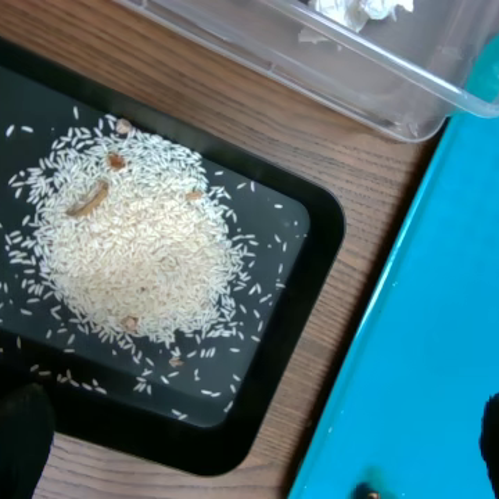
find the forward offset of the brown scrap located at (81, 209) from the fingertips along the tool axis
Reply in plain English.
18.1 cm or so.
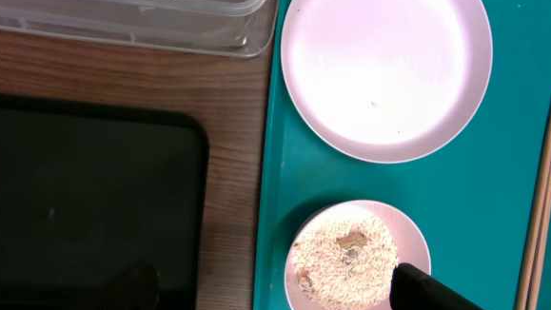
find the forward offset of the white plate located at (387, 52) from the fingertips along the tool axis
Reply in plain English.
22.3 cm or so.
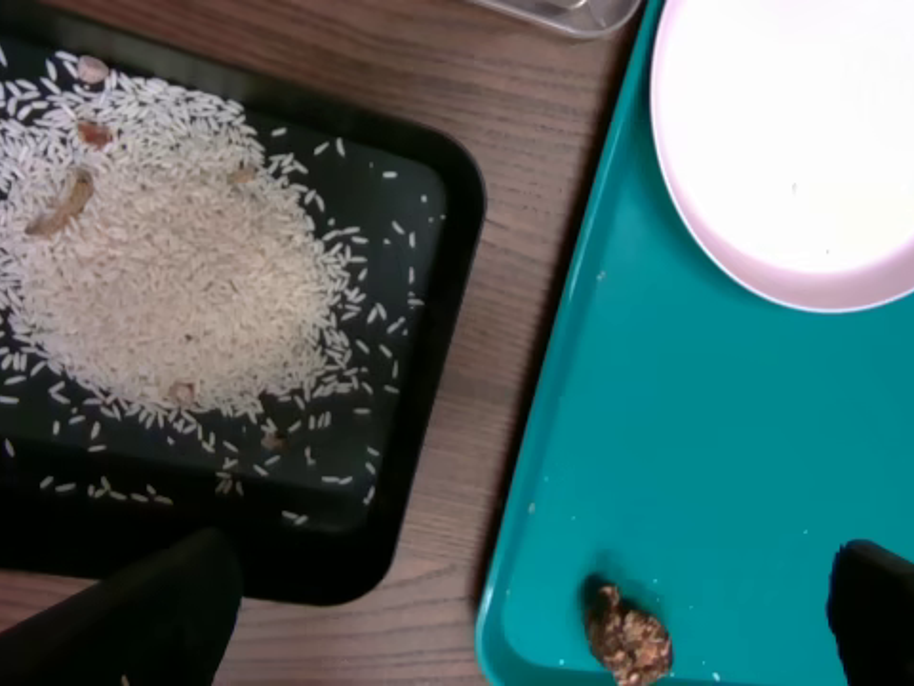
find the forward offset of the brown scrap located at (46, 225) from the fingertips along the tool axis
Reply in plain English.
14.7 cm or so.
